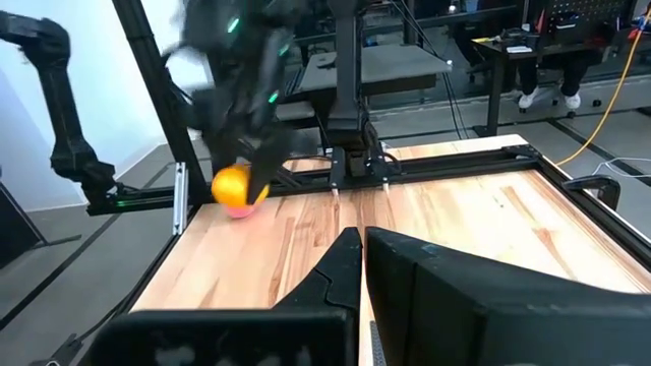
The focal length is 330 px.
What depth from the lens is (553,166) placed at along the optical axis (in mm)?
638

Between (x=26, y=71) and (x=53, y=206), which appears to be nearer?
(x=26, y=71)

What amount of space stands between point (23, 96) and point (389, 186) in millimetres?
2722

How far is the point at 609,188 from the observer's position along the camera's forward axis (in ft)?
1.79

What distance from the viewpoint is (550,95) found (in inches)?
121.42

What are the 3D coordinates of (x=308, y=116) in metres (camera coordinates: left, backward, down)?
(0.070, -1.015, -0.206)

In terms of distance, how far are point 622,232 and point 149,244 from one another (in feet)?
7.30

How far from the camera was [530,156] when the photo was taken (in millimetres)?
681

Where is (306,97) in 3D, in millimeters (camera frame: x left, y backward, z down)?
(82, -1093, -286)

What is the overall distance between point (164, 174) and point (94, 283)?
1338 millimetres

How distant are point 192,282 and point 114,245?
1.95 metres

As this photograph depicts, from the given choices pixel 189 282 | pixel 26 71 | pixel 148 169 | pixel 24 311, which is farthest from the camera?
pixel 148 169

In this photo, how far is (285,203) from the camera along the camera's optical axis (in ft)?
2.25

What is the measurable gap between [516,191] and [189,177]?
651mm

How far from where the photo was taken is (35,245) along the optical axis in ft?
7.17

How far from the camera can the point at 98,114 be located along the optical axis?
2560 mm

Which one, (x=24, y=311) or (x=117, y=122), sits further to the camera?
(x=117, y=122)

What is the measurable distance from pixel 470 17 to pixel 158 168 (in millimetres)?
3307

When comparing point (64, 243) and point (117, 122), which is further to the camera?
point (117, 122)

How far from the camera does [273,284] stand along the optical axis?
0.49 m

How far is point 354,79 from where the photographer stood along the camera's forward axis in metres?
0.63

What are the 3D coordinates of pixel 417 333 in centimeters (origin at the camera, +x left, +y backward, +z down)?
(-1.6, -6.2, 2.9)

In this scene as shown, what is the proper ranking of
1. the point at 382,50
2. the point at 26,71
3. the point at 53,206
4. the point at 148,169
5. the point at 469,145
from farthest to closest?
the point at 148,169
the point at 53,206
the point at 26,71
the point at 382,50
the point at 469,145
